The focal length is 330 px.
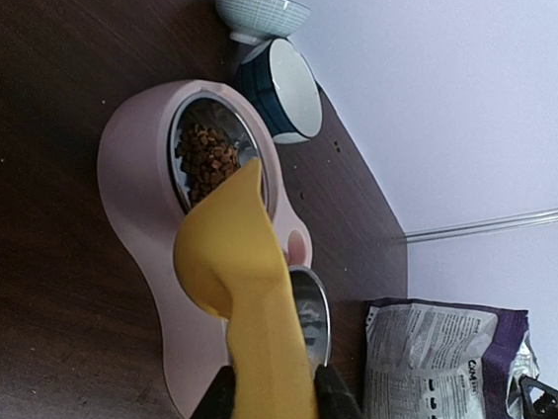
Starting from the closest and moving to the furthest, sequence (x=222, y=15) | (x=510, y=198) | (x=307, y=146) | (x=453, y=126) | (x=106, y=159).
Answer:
(x=106, y=159) → (x=222, y=15) → (x=307, y=146) → (x=453, y=126) → (x=510, y=198)

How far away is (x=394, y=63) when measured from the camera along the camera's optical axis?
0.53 m

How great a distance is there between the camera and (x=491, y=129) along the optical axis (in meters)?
0.62

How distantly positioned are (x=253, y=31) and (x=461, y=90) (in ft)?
1.49

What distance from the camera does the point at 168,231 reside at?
0.19 meters

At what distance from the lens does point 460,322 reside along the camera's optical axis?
40.0 centimetres

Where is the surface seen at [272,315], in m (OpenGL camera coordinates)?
(-0.002, -0.031, -0.095)

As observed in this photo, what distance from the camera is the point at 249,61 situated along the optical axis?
305mm

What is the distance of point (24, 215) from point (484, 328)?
1.633 ft

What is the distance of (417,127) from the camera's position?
0.66 meters

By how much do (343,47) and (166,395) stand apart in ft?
1.82

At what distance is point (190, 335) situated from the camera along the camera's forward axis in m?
0.22

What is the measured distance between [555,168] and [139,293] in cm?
97.3

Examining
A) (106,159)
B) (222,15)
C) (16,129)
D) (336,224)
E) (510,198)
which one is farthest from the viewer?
(510,198)

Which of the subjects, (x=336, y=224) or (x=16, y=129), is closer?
(x=16, y=129)

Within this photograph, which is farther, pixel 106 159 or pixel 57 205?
pixel 106 159

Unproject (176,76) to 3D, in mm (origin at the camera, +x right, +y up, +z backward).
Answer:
(-91, 119, -272)

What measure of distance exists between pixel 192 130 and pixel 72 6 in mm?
140

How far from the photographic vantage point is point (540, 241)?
0.82m

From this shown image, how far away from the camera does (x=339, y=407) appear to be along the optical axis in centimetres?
6.9

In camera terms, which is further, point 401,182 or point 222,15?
point 401,182

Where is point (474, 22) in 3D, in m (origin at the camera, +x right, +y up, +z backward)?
(0.327, 0.311, -0.428)

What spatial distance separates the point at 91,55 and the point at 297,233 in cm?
23.3
